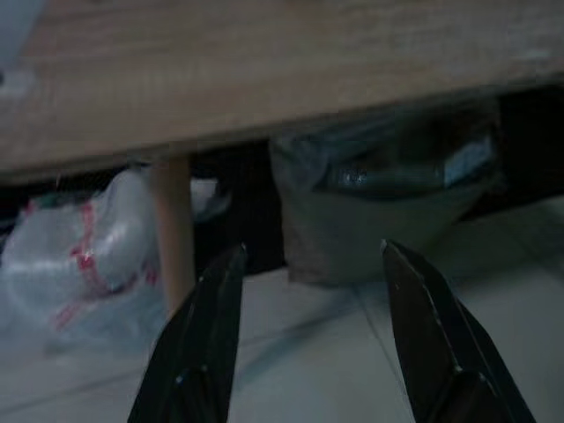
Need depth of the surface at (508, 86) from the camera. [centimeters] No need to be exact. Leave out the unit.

34

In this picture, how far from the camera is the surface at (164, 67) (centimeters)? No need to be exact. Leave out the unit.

36

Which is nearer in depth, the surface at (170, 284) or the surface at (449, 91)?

surface at (449, 91)

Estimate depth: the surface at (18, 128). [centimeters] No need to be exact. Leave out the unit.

29

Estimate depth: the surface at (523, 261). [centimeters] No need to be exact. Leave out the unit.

100

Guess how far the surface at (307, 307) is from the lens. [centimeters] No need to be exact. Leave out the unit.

90

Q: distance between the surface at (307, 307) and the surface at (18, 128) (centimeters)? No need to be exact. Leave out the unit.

74

